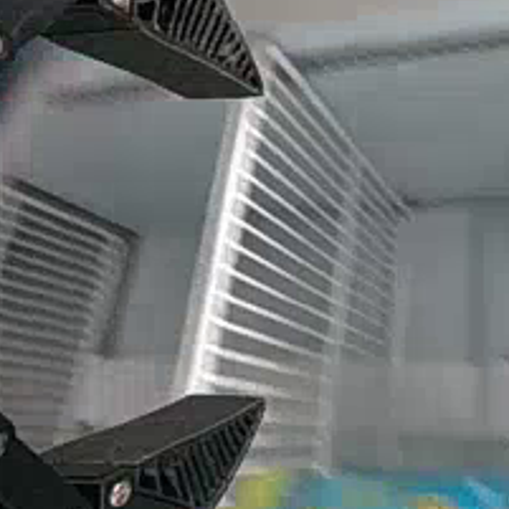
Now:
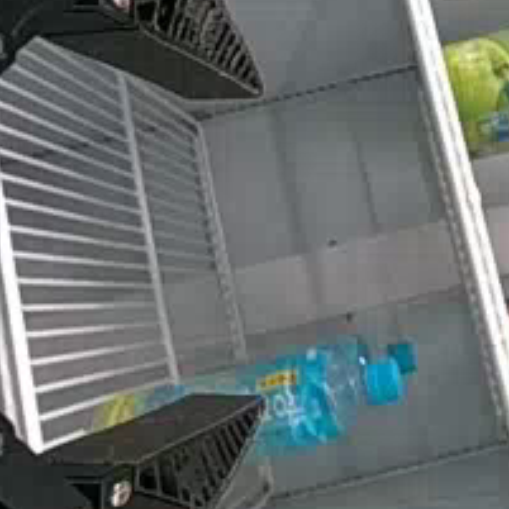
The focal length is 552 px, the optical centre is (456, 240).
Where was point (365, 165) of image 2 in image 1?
out of view
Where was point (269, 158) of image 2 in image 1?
[465, 258]
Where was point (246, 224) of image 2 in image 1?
[427, 319]
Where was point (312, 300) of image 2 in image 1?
[476, 418]
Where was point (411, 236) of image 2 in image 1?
out of view
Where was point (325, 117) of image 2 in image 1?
out of view
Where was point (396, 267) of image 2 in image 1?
out of view
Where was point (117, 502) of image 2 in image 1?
on the gripper
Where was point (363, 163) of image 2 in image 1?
out of view
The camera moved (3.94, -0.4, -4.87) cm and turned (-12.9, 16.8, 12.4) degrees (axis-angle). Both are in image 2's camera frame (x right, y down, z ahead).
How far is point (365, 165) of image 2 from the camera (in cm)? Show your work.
In image 1: out of view, so can't triangulate
Depth ≈ 69.7 cm
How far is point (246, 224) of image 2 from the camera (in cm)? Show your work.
In image 1: (427, 319)
Lens distortion: small
With the camera's turn undone = (427, 319) rotated by (12.9, -16.8, -12.4) degrees = (264, 218)
Parallax in x = 264 - 246 = 18 px
Pixels from centre = 264 - 456 = -192 px
Depth = (focal length × move right - pixels from centre × move ahead) / parallax = (552 × 3.94 - (-192) × (-4.87)) / 18 = (2174.88 - 935.04) / 18 = 1239.84 / 18 = 68.9 cm
